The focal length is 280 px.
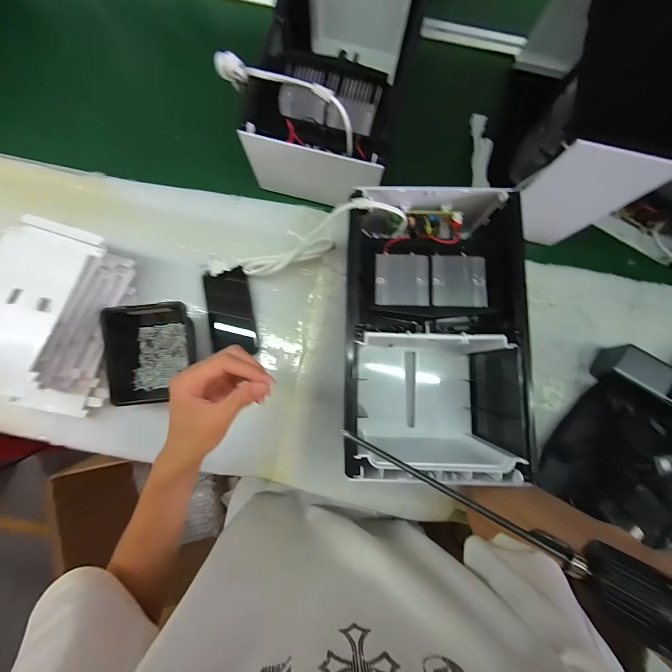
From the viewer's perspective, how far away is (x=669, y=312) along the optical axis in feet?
1.663

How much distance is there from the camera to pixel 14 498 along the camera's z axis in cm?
124.8

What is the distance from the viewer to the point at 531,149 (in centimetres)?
45.6

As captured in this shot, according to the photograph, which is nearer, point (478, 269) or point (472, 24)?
point (478, 269)

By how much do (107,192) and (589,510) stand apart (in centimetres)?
94.4

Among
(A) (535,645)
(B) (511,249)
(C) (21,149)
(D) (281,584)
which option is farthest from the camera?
(C) (21,149)

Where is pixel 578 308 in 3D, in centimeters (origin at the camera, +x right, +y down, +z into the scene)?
(40.2, -4.5, 47.2)

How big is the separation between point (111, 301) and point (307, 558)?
0.455 meters

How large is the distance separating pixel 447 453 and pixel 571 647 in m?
0.200

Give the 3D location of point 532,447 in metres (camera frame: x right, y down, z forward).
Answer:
(0.213, 0.121, 0.309)

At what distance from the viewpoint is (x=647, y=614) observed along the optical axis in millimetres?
131

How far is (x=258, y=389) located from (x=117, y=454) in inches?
14.55

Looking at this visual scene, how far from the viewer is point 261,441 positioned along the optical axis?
0.438 metres

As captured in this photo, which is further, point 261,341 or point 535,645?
point 261,341

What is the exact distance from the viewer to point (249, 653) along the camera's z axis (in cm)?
23.7

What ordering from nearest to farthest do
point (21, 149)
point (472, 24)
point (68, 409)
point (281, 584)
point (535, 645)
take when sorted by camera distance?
point (535, 645) < point (281, 584) < point (68, 409) < point (472, 24) < point (21, 149)

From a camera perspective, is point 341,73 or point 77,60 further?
point 77,60

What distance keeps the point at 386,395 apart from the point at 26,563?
185.2 cm

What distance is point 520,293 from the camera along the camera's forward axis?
0.330 m

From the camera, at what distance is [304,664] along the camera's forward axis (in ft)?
0.753

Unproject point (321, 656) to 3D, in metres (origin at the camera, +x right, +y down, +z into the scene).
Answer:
(-0.012, 0.265, 0.235)

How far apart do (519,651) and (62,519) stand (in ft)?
3.344

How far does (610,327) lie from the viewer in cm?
46.3
